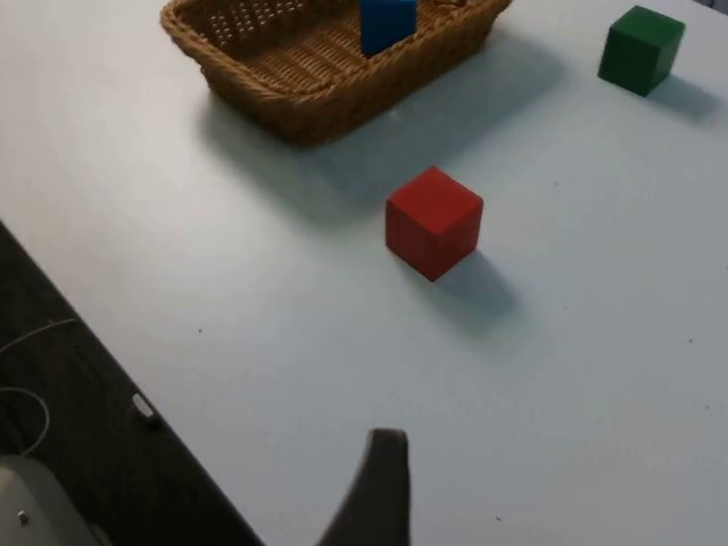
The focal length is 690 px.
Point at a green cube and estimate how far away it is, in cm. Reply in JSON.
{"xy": [643, 48], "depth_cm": 59.8}
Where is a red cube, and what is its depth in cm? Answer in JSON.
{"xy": [432, 222], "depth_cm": 46.4}
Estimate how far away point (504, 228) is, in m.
0.530
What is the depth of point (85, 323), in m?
0.479
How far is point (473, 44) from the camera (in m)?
0.648
